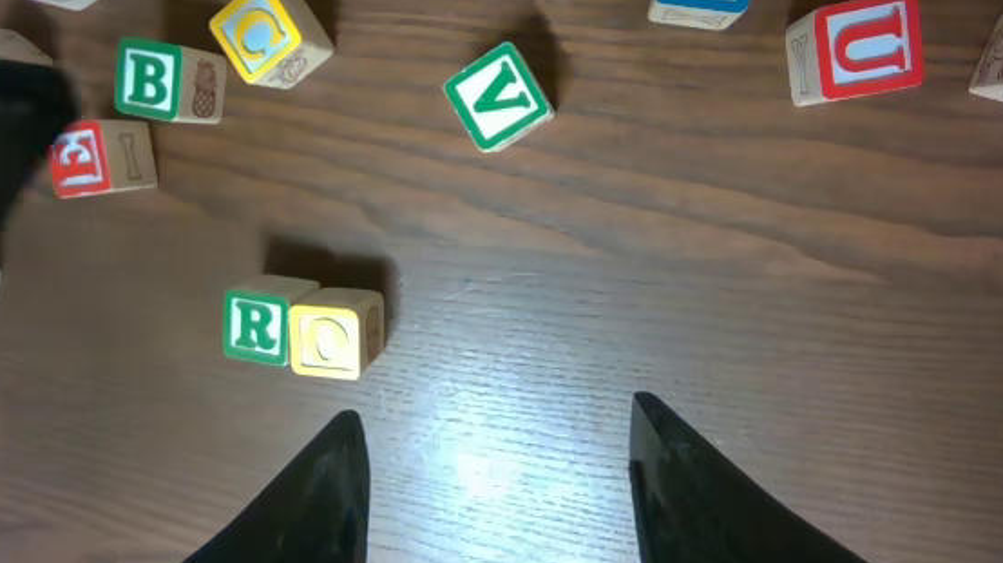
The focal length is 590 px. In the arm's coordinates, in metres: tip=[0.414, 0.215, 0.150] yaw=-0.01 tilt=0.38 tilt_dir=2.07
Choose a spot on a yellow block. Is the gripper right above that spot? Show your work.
Yellow block: at (252, 24)
Going straight down, the gripper lands at: (554, 283)
Offset right in the picture: about -0.115 m
Offset up in the picture: about 0.103 m
Picture right, in the arm's axes = (cos(yaw), sin(yaw)) = (cos(-0.01), sin(-0.01)) = (1.000, -0.010)
Picture up, in the arm's axes = (-sin(yaw), cos(yaw)) = (0.010, 1.000)
Move = offset right * picture right + offset up * picture up = -0.115 * (1.000, -0.010) + 0.103 * (0.010, 1.000) = (-0.114, 0.104) m
Target = tip + move = (0.414, 0.215) + (-0.114, 0.104) = (0.300, 0.319) m
Length of the move = sqrt((-0.114)^2 + 0.104^2) = 0.154 m
Lined up (within 0.02 m)? 0.154 >= 0.02, so no
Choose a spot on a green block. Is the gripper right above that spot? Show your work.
Green block: at (493, 91)
Going straight down, the gripper lands at: (554, 283)
Offset right in the picture: about -0.021 m
Offset up in the picture: about 0.076 m
Picture right, in the arm's axes = (cos(yaw), sin(yaw)) = (cos(-0.01), sin(-0.01)) = (1.000, -0.010)
Picture up, in the arm's axes = (-sin(yaw), cos(yaw)) = (0.010, 1.000)
Move = offset right * picture right + offset up * picture up = -0.021 * (1.000, -0.010) + 0.076 * (0.010, 1.000) = (-0.020, 0.076) m
Target = tip + move = (0.414, 0.215) + (-0.020, 0.076) = (0.394, 0.291) m
Length of the move = sqrt((-0.020)^2 + 0.076^2) = 0.079 m
Lined up (within 0.02 m)? 0.079 >= 0.02, so no
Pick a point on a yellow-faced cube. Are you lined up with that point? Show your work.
Yellow-faced cube: at (335, 317)
Going straight down, the gripper lands at: (554, 283)
Offset right in the picture: about -0.085 m
Offset up in the picture: about -0.012 m
Picture right, in the arm's axes = (cos(yaw), sin(yaw)) = (cos(-0.01), sin(-0.01)) = (1.000, -0.010)
Picture up, in the arm's axes = (-sin(yaw), cos(yaw)) = (0.010, 1.000)
Move = offset right * picture right + offset up * picture up = -0.085 * (1.000, -0.010) + (-0.012) * (0.010, 1.000) = (-0.085, -0.011) m
Target = tip + move = (0.414, 0.215) + (-0.085, -0.011) = (0.329, 0.204) m
Length of the move = sqrt((-0.085)^2 + (-0.011)^2) = 0.086 m
Lined up (within 0.02 m)? 0.086 >= 0.02, so no
